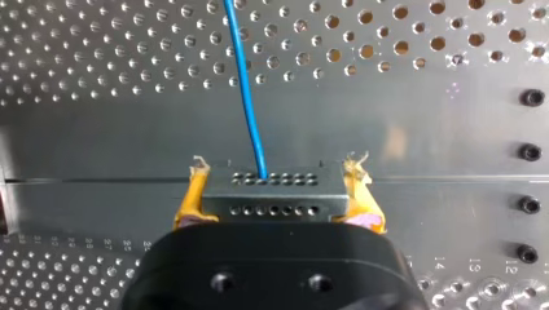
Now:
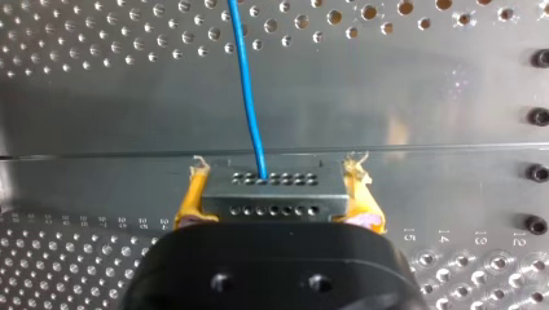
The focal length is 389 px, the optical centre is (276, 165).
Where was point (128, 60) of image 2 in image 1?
[136, 90]
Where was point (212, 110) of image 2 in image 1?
[217, 139]
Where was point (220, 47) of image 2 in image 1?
[225, 80]
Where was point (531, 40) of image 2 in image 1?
[520, 81]
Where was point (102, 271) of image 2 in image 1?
[107, 292]
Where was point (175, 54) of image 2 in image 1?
[181, 86]
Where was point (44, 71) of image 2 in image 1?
[53, 99]
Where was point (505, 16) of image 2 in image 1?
[495, 57]
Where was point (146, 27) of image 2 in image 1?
[154, 60]
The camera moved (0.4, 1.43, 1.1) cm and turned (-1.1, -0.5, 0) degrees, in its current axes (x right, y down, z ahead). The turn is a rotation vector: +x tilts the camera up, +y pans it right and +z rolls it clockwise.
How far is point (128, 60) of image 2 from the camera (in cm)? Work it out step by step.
In image 1: (136, 90)
Lens distortion: small
Corrected for the turn = (136, 90) rotated by (1.1, 0.5, 0) degrees = (139, 82)
Shift in y = 82 − 60 = 22 px
Pixels from centre = 82 − 165 = -83 px
Depth = (focal length × move down − pixels from centre × move ahead) / shift = (389 × 1.43 − (-83) × 1.1) / 22 = (556.27 − (-91.3)) / 22 = 647.57 / 22 = 29.4 cm
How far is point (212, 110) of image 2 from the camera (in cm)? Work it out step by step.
In image 1: (217, 139)
Lens distortion: small
Corrected for the turn = (217, 139) rotated by (1.1, 0.5, 0) degrees = (220, 132)
Shift in y = 132 − 110 = 22 px
Pixels from centre = 132 − 165 = -33 px
Depth = (focal length × move down − pixels from centre × move ahead) / shift = (389 × 1.43 − (-33) × 1.1) / 22 = (556.27 − (-36.3)) / 22 = 592.57 / 22 = 26.9 cm
